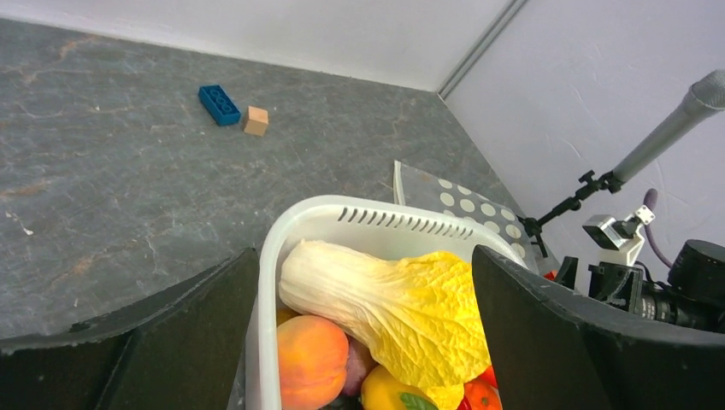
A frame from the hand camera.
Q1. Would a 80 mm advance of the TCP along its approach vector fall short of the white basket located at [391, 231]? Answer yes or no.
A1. yes

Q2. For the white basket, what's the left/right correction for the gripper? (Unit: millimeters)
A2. 28 to the right

